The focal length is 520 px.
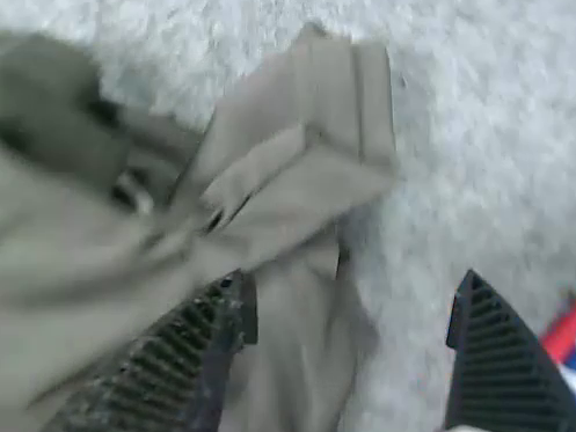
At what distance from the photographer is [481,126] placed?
0.594 feet

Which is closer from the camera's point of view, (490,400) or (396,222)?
(490,400)

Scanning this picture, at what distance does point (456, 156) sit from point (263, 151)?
0.067 m

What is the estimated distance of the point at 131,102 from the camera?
179mm

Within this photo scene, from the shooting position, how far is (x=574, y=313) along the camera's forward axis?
7.06 inches

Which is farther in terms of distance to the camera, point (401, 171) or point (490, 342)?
point (401, 171)

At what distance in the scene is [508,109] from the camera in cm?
18.0

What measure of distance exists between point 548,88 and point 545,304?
7.8 cm

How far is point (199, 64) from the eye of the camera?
0.578 ft

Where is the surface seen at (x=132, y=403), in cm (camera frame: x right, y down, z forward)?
(-2.6, 3.2, 8.9)

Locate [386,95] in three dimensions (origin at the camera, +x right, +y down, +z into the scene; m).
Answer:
(0.033, -0.041, 0.179)

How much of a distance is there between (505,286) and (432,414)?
0.058 metres

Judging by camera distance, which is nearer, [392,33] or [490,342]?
[490,342]

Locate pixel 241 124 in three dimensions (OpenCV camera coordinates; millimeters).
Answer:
(-16, -31, 177)

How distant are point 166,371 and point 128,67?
0.115 meters

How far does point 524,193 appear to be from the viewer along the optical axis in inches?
7.36

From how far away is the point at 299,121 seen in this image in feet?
0.587

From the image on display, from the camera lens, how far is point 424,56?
6.92 inches

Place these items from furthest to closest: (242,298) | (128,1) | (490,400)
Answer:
(128,1) > (242,298) > (490,400)

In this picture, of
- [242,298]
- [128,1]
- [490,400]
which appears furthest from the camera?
[128,1]

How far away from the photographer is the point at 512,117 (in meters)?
0.181

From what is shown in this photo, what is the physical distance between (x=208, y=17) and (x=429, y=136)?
8.4cm
